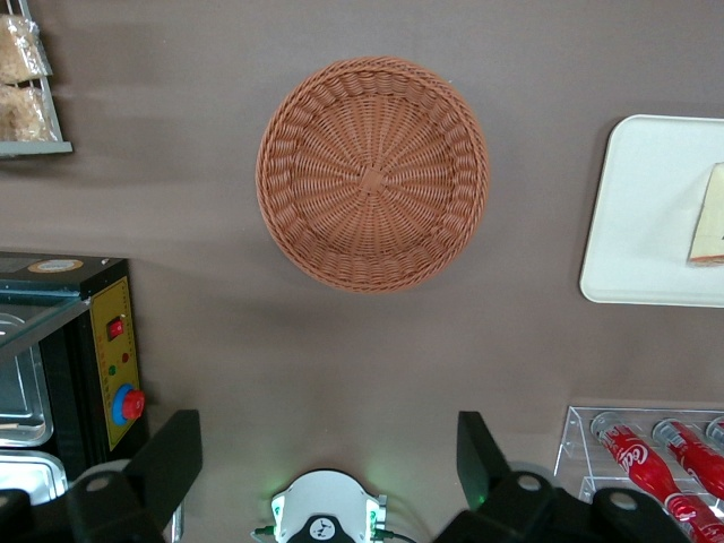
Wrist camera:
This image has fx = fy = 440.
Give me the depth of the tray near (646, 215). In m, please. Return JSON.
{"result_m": 0.623}
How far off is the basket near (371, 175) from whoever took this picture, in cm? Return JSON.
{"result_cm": 59.3}
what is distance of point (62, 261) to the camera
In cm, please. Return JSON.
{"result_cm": 60.0}
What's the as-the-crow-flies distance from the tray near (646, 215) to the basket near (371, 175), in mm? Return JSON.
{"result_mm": 397}
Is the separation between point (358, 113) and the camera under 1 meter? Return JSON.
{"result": true}
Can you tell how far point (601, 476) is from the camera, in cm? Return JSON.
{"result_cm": 76.1}
